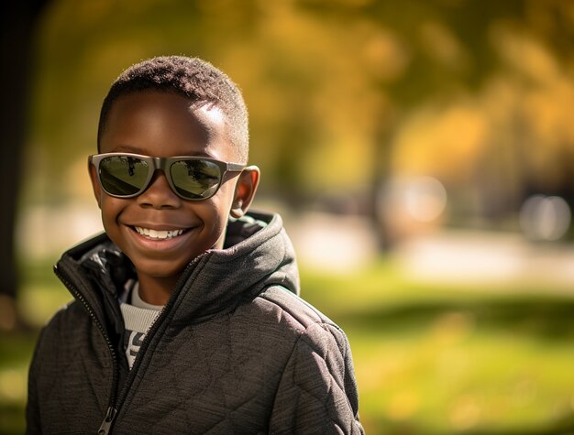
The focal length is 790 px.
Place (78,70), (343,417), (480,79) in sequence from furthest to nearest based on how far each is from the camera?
(78,70), (480,79), (343,417)

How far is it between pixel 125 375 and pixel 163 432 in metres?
0.23

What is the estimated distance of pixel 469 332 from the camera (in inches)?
350

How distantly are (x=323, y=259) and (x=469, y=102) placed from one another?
8417 millimetres

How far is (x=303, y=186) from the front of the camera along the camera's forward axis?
2308 centimetres

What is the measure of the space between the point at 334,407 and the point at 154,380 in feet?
1.73

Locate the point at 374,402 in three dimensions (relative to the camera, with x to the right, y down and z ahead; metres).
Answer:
(0.71, 1.49, 6.36)

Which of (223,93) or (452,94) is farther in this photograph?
(452,94)

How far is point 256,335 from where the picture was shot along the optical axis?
7.33 ft

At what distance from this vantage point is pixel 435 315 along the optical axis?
33.0ft

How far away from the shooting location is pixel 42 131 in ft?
41.4

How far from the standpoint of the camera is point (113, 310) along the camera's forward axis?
2477 mm

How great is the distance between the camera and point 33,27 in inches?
342

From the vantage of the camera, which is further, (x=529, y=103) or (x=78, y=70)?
(x=78, y=70)

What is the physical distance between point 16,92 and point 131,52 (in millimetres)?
1502

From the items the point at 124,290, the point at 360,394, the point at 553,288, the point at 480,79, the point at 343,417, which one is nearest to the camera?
the point at 343,417

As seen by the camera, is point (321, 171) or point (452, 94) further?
point (321, 171)

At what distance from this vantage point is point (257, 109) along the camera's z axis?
480 inches

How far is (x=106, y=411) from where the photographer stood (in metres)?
2.32

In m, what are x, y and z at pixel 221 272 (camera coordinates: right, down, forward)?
(-0.19, 0.16, 2.25)

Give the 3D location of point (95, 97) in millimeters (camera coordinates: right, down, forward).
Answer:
(-3136, -1970, 12945)

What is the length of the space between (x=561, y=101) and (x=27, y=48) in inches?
223

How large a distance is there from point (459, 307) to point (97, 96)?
6.66 metres
